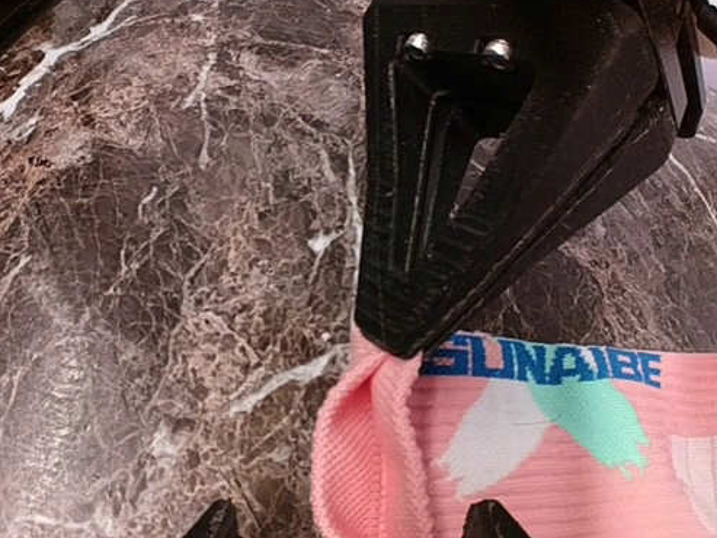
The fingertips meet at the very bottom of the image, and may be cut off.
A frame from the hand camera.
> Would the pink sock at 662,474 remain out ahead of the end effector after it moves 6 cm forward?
nope
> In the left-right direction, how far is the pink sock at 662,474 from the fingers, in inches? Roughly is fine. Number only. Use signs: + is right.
+4
